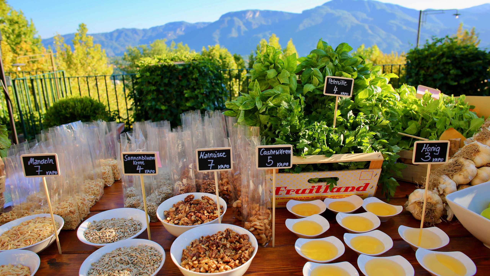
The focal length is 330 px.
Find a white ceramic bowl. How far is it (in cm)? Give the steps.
Position in the image: (117, 245)
Endpoints: (83, 261), (160, 245)
Span in the image = √((160 − 83)² + (261 − 245)²) = 79 px
Physical span ≈ 16.6 cm
Depth = focal length × physical span ÷ span in the image = 330 × 16.6 ÷ 79 = 69.3 cm
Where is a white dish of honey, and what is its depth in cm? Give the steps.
Position in the image: (320, 249)
Endpoints: (294, 248), (345, 249)
Span in the image = √((345 − 294)² + (249 − 248)²) = 51 px
Physical span ≈ 10.7 cm
Depth = focal length × physical span ÷ span in the image = 330 × 10.7 ÷ 51 = 69.2 cm
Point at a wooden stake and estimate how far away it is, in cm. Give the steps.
Position in the image: (424, 205)
Endpoints: (419, 246), (429, 164)
Span in the image = √((429 − 419)² + (246 − 164)²) = 83 px
Physical span ≈ 18.4 cm
Depth = focal length × physical span ÷ span in the image = 330 × 18.4 ÷ 83 = 73.2 cm
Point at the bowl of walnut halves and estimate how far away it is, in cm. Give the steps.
Position in the image: (214, 250)
Endpoints: (170, 254), (257, 247)
Span in the image = √((257 − 170)² + (254 − 247)²) = 87 px
Physical span ≈ 17.8 cm
Depth = focal length × physical span ÷ span in the image = 330 × 17.8 ÷ 87 = 67.5 cm
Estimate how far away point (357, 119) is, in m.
0.971
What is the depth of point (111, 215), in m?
0.849
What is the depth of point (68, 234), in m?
0.818
